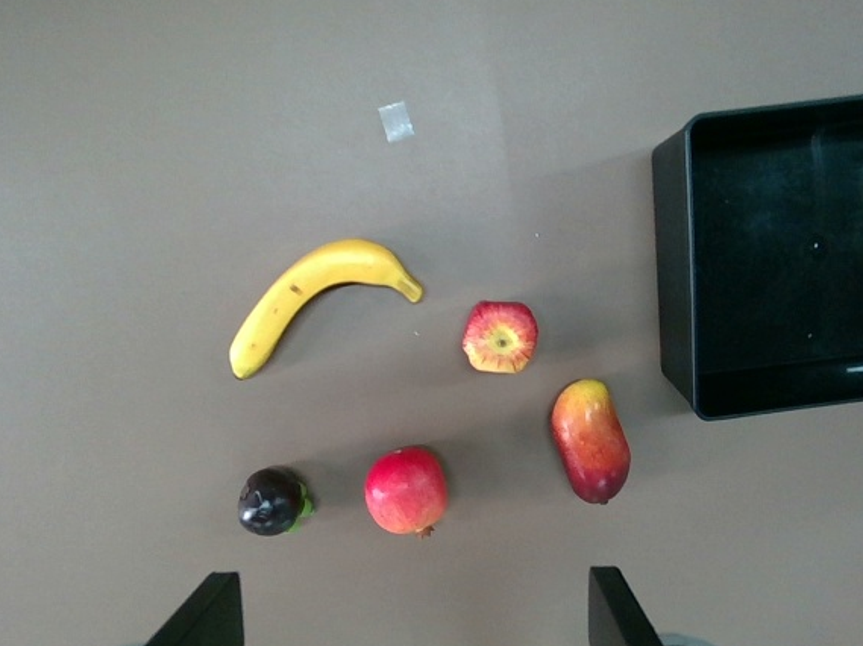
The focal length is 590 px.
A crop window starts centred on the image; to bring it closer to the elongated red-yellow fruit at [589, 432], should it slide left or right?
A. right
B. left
A.
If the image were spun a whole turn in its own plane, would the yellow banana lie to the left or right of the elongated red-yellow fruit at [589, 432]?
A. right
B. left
B.
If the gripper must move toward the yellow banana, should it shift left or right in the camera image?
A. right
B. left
B.
